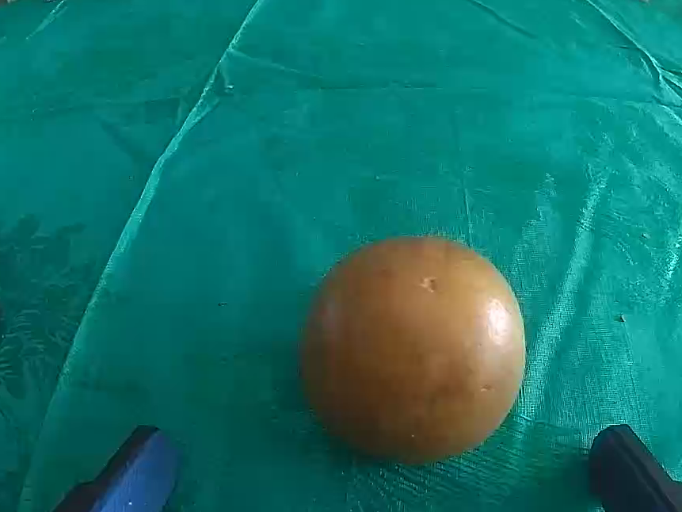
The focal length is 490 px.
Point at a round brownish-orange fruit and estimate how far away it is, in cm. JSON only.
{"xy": [414, 351], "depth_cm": 8.4}
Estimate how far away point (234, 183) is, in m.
0.167
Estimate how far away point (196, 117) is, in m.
0.194
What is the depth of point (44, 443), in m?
0.109
